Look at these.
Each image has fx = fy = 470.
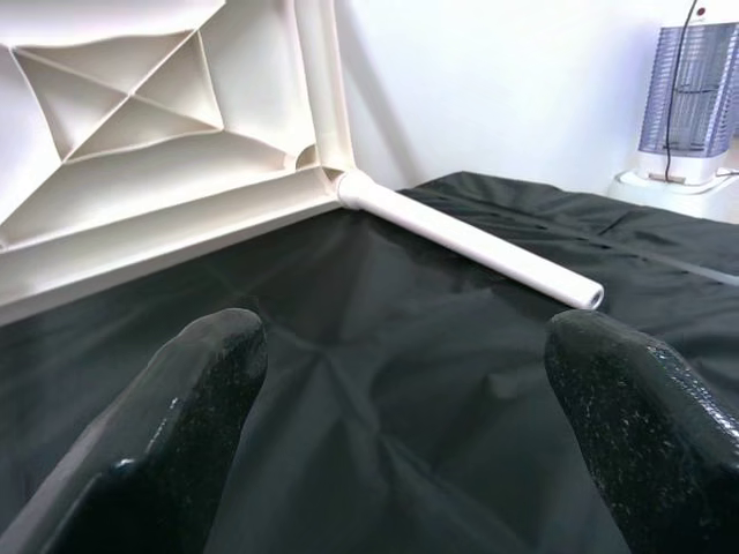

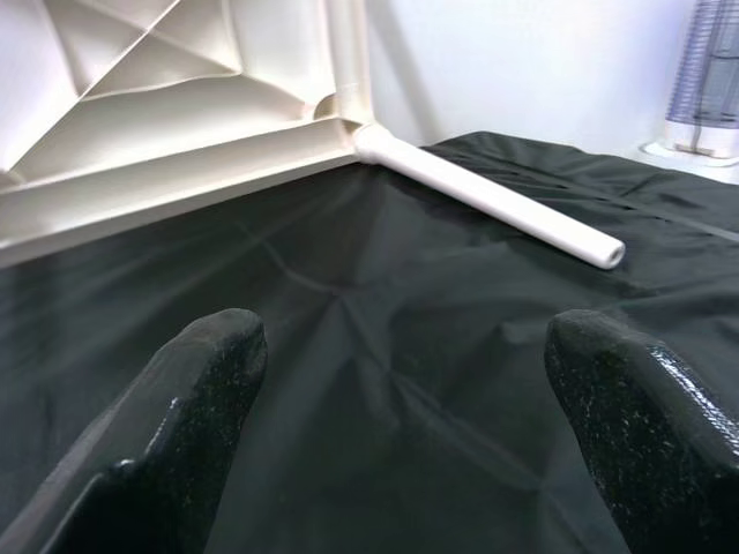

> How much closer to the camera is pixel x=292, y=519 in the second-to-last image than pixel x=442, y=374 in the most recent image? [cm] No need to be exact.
4 cm.
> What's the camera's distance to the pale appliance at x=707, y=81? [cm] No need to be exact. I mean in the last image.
99 cm.
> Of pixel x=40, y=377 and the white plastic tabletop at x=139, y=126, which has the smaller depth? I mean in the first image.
Pixel x=40, y=377.
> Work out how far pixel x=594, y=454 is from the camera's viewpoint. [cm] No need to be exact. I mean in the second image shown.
8 cm.
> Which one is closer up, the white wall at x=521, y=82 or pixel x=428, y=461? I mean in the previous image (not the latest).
Pixel x=428, y=461.
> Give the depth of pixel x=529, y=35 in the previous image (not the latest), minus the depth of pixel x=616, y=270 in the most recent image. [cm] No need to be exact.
46 cm.
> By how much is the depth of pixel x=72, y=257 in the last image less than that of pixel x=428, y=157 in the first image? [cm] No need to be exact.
34 cm.
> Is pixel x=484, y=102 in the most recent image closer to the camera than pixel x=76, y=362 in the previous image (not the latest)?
No.
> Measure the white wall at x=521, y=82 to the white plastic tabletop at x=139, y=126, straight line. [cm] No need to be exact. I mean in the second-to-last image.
65 cm.
